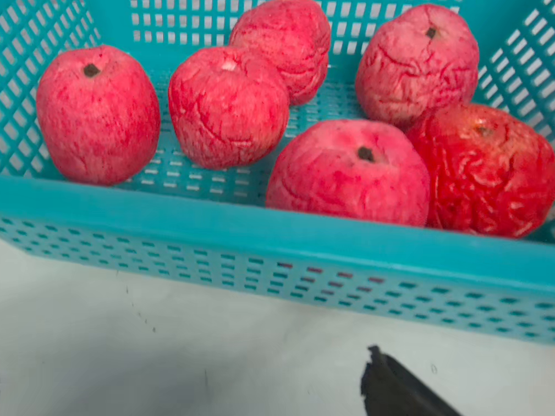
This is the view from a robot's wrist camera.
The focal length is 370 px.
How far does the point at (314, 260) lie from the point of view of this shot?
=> 3.9 inches.
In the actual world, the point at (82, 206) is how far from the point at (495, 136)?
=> 7.1 inches.
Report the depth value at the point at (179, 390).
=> 6.7 inches.
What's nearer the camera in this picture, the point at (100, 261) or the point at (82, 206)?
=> The point at (82, 206).
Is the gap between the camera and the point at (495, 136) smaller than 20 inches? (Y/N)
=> Y.
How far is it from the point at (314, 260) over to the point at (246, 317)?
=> 4.2 inches.
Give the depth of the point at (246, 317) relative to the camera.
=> 7.7 inches.
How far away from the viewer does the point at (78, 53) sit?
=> 7.4 inches.
